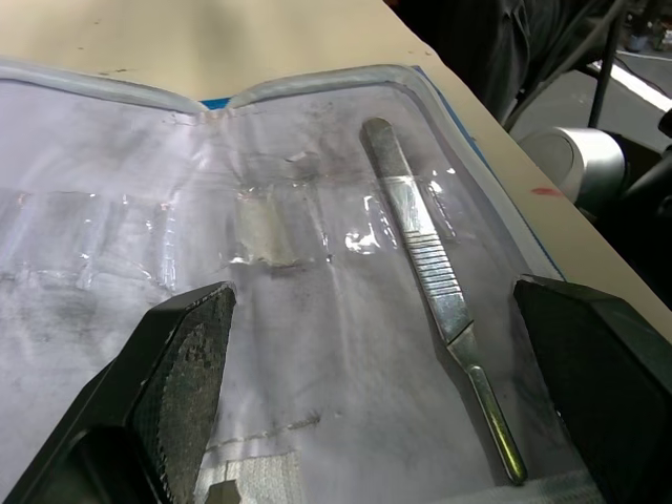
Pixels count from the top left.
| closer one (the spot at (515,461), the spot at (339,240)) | spot at (515,461) |
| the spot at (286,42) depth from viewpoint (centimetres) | 19.3 |
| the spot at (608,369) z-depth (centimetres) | 6.7 |
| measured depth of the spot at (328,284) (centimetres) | 10.4 |
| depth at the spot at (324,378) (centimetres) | 9.0 |
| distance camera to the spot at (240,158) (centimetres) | 13.5 |
